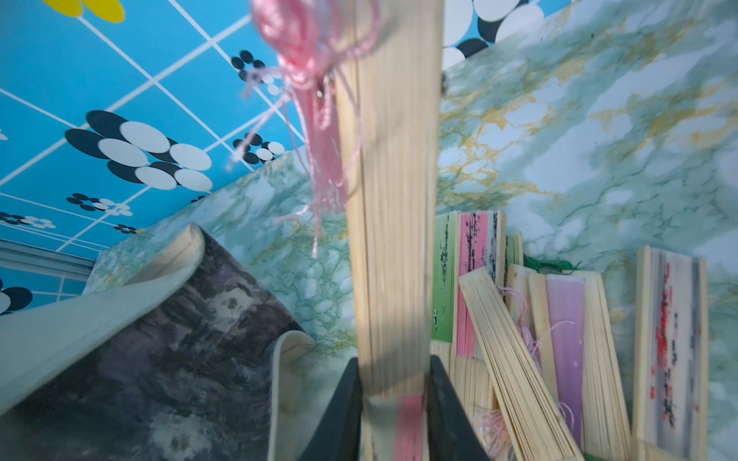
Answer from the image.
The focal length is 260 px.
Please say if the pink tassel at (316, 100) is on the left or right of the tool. Left, that's it.
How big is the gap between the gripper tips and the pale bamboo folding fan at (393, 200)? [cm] roughly 6.4 centimetres
